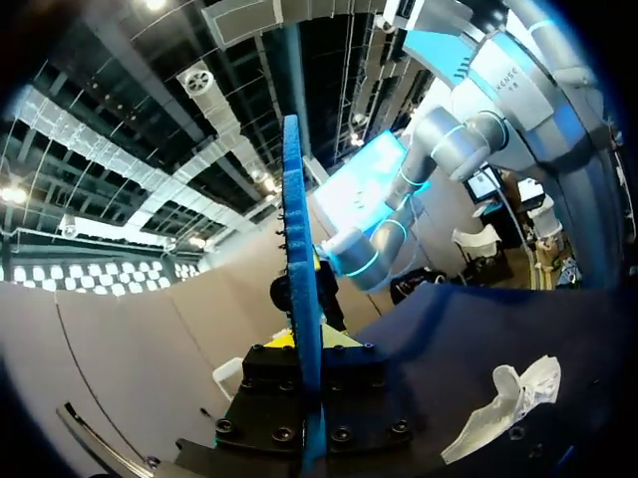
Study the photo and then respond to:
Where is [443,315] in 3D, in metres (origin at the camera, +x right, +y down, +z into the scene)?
(0.444, 0.250, 0.618)

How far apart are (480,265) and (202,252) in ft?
27.800

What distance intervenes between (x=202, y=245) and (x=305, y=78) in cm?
654.7

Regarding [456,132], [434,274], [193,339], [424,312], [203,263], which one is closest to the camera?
[456,132]

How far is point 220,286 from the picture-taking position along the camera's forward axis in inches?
100.15

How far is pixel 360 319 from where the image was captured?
2297 mm

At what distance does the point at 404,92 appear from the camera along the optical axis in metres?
5.189

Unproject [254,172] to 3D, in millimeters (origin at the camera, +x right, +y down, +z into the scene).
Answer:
(-1846, -2118, 5818)

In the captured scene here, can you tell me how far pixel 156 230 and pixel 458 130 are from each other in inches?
289.95

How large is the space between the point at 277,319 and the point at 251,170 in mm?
4638

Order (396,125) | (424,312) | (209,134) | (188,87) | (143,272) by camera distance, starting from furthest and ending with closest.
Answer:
1. (396,125)
2. (143,272)
3. (209,134)
4. (188,87)
5. (424,312)

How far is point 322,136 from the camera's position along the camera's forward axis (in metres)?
6.543

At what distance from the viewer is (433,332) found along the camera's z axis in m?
0.573

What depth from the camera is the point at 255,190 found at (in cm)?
689.9

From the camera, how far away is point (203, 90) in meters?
2.810

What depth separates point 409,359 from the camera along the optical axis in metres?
0.526

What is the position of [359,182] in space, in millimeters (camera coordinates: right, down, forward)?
(400, -582, 1913)

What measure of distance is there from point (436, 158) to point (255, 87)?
528.9 cm

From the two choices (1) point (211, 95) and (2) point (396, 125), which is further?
(2) point (396, 125)

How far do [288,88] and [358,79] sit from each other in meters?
2.197

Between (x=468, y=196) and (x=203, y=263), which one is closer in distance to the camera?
(x=468, y=196)

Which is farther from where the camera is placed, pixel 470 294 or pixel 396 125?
pixel 396 125

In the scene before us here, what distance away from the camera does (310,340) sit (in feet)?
0.223
